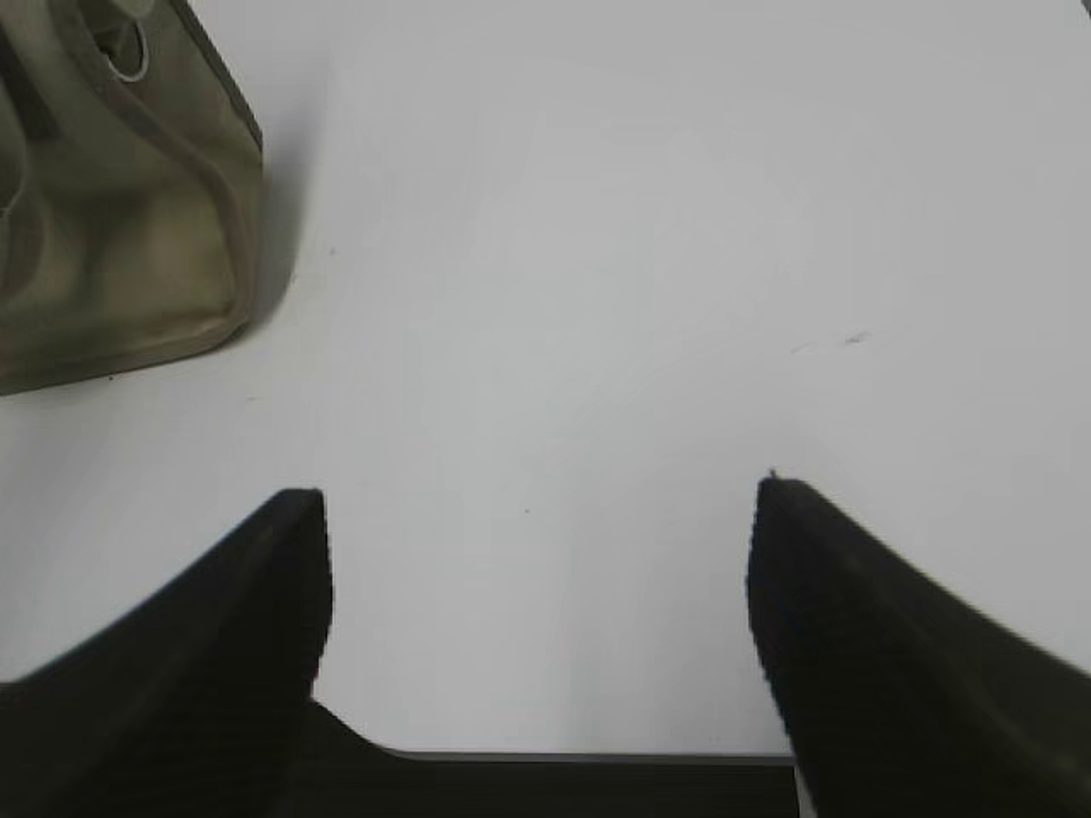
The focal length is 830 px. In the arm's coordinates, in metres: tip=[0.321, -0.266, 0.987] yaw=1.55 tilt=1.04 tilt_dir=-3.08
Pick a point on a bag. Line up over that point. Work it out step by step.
Bag: pixel (120, 224)
Spot straight below the gripper: (622, 792)
Gap right in the image ≈ -0.216 m
Gap up in the image ≈ 0.242 m
Image right, in the arm's axes = (cos(yaw), sin(yaw)) = (cos(1.55), sin(1.55)) = (0.021, 1.000)
Image up, in the arm's axes = (-sin(yaw), cos(yaw)) = (-1.000, 0.021)
Move = gap right · image right + gap up · image up = -0.216 · (0.021, 1.000) + 0.242 · (-1.000, 0.021) = (-0.247, -0.211) m
Goal = tip + move = (0.321, -0.266) + (-0.247, -0.211) = (0.074, -0.477) m
Length of the move = √((-0.247)² + (-0.211)²) = 0.325 m
Lined up to begin with (within 0.02 m)? 0.325 ≥ 0.02, so no
